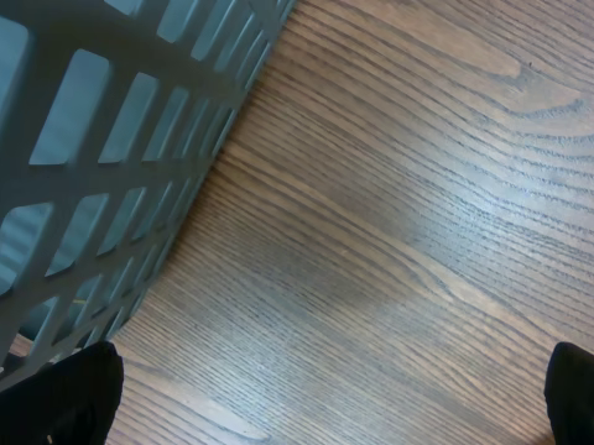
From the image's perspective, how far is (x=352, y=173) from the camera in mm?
243

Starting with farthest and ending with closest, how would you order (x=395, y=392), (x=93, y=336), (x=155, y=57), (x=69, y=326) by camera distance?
(x=395, y=392)
(x=93, y=336)
(x=69, y=326)
(x=155, y=57)

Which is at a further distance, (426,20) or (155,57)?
(426,20)

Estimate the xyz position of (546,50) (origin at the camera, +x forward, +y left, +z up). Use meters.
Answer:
(0.215, -0.141, 0.098)

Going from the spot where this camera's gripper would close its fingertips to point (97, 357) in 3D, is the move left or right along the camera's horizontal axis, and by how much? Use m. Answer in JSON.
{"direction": "left", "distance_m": 0.050}

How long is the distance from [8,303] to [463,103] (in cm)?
22.7

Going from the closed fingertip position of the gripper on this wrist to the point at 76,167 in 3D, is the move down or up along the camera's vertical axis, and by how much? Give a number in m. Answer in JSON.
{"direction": "up", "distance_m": 0.048}

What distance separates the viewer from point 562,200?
22.3cm

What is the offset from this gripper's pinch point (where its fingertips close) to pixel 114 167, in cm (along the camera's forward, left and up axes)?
(2.9, 6.1, 5.0)

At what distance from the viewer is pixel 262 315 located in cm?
26.5

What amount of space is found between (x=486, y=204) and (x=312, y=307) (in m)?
0.12

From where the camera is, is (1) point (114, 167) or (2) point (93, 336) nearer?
(1) point (114, 167)

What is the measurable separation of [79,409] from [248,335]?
0.19 meters

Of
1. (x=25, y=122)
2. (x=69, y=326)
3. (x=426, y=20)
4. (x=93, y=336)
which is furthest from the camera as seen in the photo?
(x=426, y=20)

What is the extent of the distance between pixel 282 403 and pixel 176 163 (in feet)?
0.59

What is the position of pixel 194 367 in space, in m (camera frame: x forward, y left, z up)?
(0.279, 0.069, -0.099)

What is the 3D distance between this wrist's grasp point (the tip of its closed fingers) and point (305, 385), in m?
0.19

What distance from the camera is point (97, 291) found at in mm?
165

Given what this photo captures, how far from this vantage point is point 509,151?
8.86 inches

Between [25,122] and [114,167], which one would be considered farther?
[114,167]

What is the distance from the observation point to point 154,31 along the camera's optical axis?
0.10 m

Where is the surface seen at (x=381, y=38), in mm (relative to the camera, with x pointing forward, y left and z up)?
(230, -50, 107)

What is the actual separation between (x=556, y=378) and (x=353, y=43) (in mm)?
207

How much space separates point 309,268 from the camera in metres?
0.26

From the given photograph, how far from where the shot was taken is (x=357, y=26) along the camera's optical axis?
232 mm

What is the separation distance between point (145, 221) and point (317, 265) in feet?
0.36

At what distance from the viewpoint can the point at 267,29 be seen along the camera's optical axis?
0.21 m
